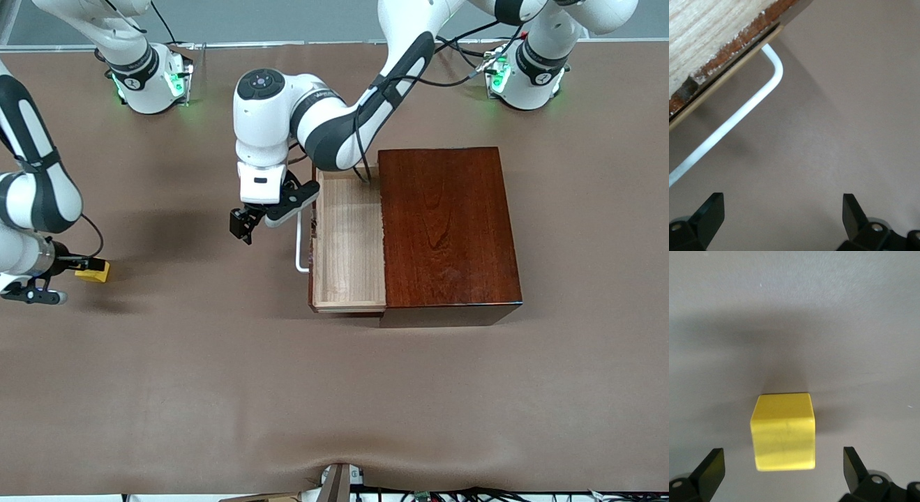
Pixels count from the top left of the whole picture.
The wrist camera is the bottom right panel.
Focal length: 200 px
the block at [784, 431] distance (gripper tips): 1.9cm
